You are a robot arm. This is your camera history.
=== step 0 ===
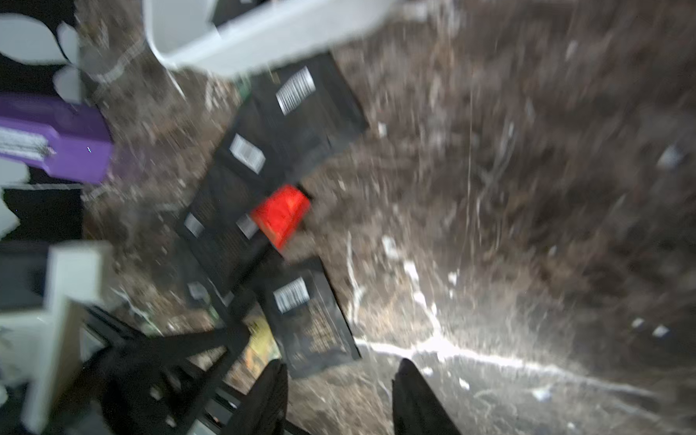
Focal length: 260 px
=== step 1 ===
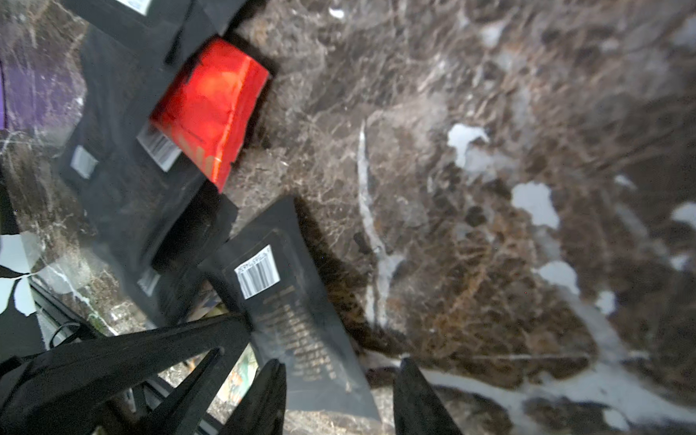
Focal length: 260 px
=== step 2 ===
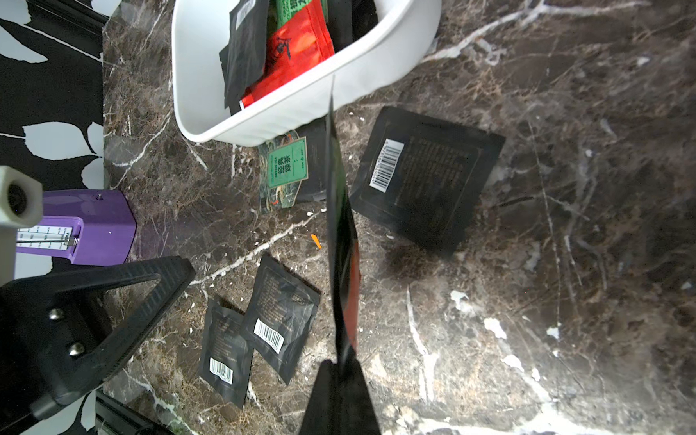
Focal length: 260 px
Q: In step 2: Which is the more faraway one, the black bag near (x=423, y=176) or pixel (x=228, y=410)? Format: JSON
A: {"answer": "pixel (x=228, y=410)"}
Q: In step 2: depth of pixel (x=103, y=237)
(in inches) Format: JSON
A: {"answer_in": 15.4}
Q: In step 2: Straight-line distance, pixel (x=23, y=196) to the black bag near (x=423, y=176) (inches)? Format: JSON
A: {"answer_in": 10.0}
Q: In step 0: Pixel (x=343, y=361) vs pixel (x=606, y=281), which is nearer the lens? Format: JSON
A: {"answer": "pixel (x=606, y=281)"}
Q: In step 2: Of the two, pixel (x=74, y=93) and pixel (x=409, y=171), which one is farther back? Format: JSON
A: {"answer": "pixel (x=74, y=93)"}
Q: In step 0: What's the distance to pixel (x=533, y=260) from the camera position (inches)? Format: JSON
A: {"answer_in": 6.3}
